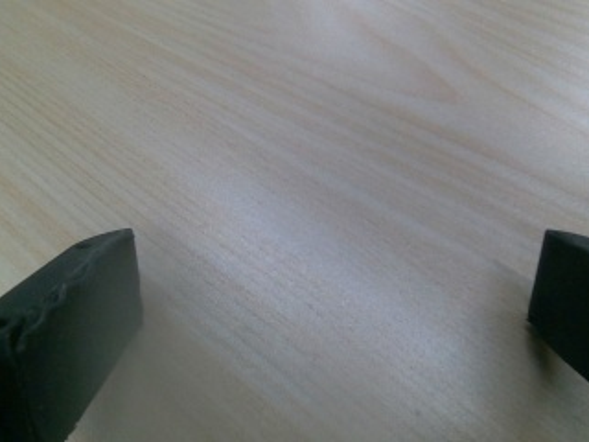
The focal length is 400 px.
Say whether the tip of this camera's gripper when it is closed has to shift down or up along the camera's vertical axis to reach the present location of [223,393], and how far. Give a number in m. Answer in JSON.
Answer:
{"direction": "down", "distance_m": 0.033}

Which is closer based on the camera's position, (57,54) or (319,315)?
(319,315)

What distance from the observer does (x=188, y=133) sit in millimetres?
127

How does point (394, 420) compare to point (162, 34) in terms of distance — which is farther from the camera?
point (162, 34)

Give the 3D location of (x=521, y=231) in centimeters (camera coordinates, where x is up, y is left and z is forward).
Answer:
(-0.3, -6.4, 11.2)

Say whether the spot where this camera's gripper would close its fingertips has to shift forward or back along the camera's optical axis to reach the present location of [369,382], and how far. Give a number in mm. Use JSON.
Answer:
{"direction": "back", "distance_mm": 20}

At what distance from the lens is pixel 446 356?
96 millimetres

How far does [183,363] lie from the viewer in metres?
0.10

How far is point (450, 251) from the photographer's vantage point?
0.11m

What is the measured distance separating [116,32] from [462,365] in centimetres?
15.8

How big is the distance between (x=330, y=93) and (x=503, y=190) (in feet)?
0.21

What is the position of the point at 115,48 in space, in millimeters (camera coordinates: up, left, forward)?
(62, 65, 144)

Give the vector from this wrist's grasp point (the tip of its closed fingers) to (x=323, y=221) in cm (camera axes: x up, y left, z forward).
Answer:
(0.6, 0.2, 0.0)

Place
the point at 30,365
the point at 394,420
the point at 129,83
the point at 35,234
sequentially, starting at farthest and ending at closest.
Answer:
the point at 129,83, the point at 35,234, the point at 394,420, the point at 30,365

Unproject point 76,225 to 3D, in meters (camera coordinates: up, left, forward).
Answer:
(-0.001, 0.060, 0.111)

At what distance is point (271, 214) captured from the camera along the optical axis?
0.11 metres

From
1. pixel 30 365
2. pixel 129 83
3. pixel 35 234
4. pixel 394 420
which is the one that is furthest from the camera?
pixel 129 83

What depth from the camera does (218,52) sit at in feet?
0.47

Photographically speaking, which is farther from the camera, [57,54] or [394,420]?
[57,54]

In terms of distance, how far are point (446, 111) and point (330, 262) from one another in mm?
67

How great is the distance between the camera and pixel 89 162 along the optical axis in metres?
0.12

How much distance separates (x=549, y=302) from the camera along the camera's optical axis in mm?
82

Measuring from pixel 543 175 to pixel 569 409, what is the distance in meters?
0.07

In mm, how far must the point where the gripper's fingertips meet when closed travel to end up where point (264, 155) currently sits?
35

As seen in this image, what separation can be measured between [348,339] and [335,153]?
0.06m

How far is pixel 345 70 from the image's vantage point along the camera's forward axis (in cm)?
14.0

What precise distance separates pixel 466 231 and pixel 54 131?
0.13 metres
